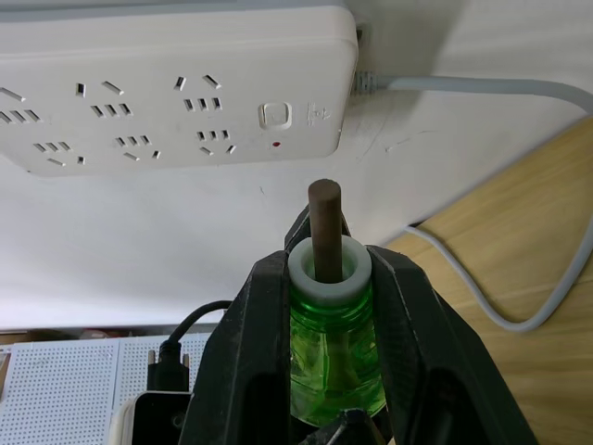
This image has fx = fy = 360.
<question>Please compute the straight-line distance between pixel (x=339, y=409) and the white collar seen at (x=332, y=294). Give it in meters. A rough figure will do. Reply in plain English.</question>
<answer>The estimated distance from the white collar seen at (x=332, y=294) to pixel (x=339, y=409) is 0.04 meters.</answer>
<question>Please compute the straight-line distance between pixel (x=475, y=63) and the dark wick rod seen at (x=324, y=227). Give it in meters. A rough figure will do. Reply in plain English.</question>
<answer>The estimated distance from the dark wick rod seen at (x=324, y=227) to pixel (x=475, y=63) is 0.17 meters.</answer>
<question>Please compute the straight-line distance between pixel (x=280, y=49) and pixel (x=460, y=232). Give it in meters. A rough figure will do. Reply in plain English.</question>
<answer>The estimated distance from pixel (x=460, y=232) to pixel (x=280, y=49) is 0.29 meters.</answer>
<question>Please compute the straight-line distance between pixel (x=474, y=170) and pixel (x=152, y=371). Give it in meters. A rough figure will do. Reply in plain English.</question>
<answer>The estimated distance from pixel (x=152, y=371) to pixel (x=474, y=170) is 0.29 meters.</answer>
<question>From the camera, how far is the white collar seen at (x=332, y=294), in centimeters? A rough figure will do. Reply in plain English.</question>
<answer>The distance between the lens and the white collar seen at (x=332, y=294) is 8 centimeters.</answer>
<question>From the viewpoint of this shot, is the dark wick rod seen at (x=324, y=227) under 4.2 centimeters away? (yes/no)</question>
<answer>No</answer>
